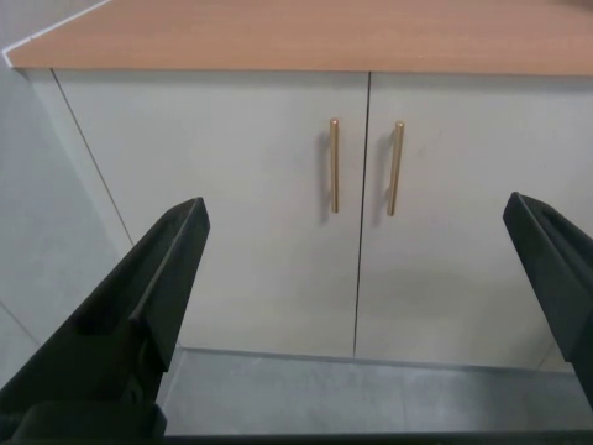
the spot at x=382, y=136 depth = 52.3 centimeters
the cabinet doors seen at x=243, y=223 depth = 66.3 centimeters
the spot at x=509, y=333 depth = 77.3 centimeters
